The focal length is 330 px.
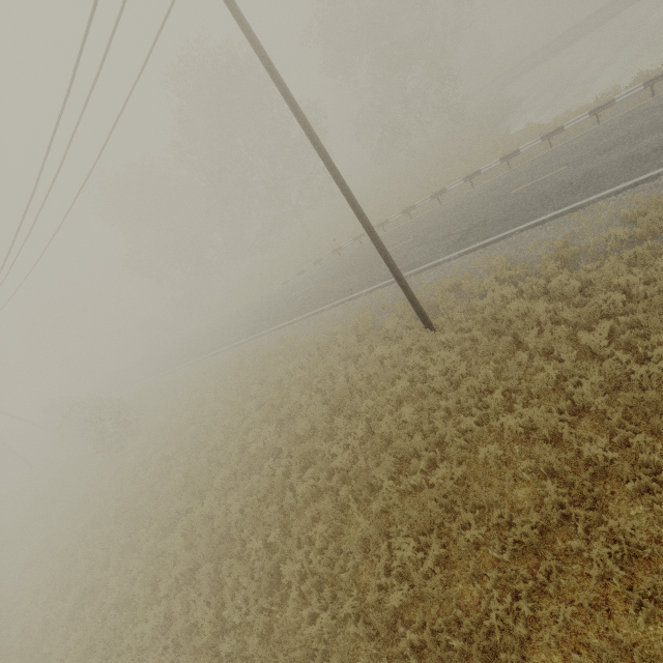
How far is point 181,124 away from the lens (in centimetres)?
2852

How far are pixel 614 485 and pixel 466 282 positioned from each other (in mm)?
7910

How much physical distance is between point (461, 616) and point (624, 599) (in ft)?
7.82

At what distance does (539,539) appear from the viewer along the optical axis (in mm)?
5910

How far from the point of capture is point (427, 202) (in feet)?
75.5

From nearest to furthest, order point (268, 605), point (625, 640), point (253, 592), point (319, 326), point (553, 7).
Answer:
point (625, 640), point (268, 605), point (253, 592), point (319, 326), point (553, 7)

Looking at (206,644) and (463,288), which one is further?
(463,288)

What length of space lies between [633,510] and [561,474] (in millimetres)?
1102

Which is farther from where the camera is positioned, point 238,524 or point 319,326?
point 319,326

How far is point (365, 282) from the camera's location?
18234 millimetres

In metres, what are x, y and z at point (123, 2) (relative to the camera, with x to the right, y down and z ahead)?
(-4.94, -7.83, 7.89)

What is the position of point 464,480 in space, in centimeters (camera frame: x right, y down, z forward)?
(299, 334, 746)

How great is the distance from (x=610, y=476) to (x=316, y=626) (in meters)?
6.25

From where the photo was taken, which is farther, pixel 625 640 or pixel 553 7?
pixel 553 7

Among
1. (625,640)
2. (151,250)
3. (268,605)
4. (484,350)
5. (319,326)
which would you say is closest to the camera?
(625,640)

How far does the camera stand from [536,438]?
23.5ft

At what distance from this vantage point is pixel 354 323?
15336 millimetres

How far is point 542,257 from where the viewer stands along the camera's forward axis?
11000 millimetres

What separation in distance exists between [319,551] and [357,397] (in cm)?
430

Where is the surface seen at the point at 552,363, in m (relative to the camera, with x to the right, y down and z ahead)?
(5.15, 0.74, 7.71)

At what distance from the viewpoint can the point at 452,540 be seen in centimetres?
669
